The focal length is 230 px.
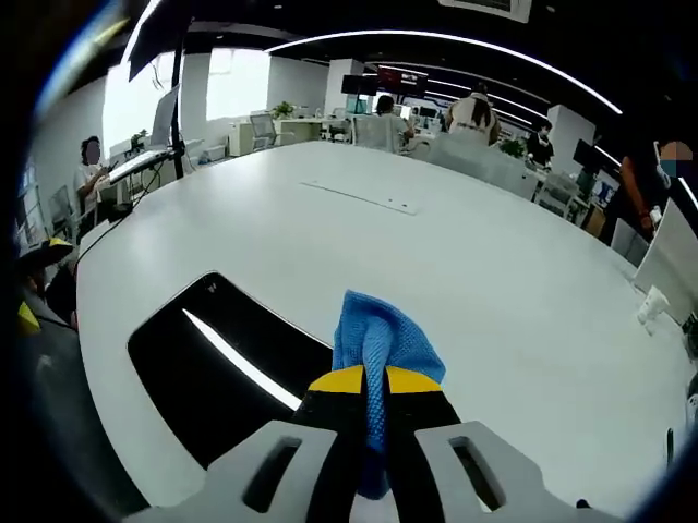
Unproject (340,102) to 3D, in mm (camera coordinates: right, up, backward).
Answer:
(-593, 4482, -5282)

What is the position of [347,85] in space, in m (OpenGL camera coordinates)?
(-0.258, 3.133, -3.158)

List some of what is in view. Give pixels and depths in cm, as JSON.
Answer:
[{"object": "blue cleaning cloth", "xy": [375, 344], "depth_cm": 11.3}]

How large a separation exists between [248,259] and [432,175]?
67.7 cm

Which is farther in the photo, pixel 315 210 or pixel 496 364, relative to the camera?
pixel 315 210

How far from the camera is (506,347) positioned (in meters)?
0.20

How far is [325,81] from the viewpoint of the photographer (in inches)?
203.32

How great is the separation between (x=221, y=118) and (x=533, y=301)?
557.5cm

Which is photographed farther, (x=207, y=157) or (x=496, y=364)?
(x=207, y=157)

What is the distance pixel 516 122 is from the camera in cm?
397.0

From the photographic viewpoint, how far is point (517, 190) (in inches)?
33.48

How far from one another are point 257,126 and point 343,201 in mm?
3058

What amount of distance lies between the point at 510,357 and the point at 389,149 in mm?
2149

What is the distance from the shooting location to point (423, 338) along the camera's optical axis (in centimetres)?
11.9

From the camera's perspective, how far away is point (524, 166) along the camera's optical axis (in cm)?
80.5

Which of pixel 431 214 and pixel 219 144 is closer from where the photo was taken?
pixel 431 214

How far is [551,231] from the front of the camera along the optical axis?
52.8cm

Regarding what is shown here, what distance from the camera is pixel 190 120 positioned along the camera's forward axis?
2946 millimetres
